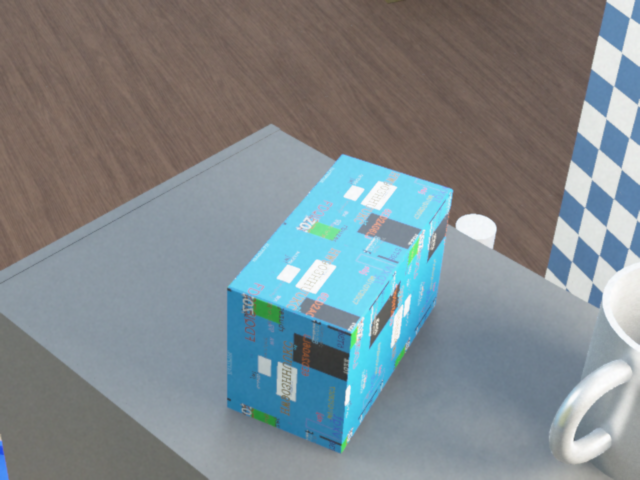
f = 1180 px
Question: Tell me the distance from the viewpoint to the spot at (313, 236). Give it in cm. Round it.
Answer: approx. 54 centimetres

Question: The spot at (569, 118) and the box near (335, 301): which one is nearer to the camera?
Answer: the box near (335, 301)

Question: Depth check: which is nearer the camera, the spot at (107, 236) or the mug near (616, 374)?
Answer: the mug near (616, 374)

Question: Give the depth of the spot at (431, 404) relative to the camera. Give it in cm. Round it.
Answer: approx. 57 centimetres

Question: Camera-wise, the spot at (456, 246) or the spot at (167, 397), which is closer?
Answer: the spot at (167, 397)

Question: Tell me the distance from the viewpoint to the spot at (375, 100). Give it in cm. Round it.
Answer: approx. 261 centimetres

